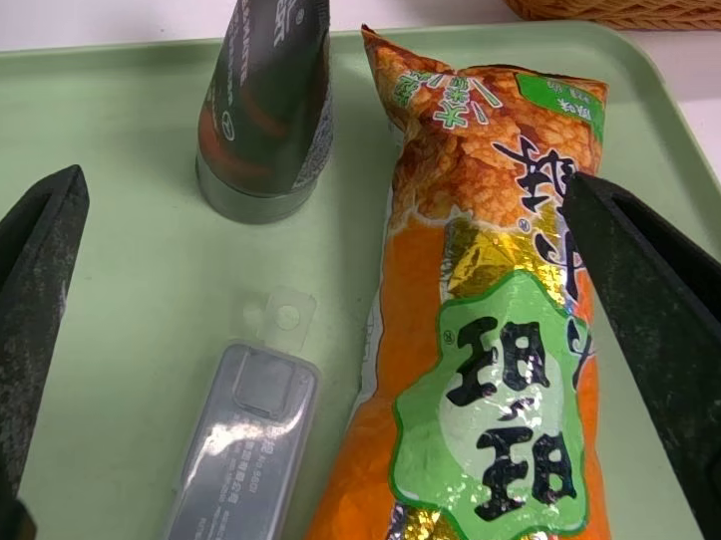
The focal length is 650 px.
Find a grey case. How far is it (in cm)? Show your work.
Position in the image: (245, 453)
Edges: (191, 441), (297, 472)
Span in pixels = √((297 − 191)² + (472 − 441)²) = 110 px
True span ≈ 3.4 cm
Distance from the camera = focal length × true span / span in pixels = 650 × 3.4 / 110 = 20.1 cm
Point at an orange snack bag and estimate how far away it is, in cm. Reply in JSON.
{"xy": [484, 323], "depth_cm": 17.9}
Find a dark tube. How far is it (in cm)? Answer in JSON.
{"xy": [270, 45], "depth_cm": 15.6}
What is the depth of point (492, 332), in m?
0.177
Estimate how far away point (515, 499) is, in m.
0.170
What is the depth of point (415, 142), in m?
0.222
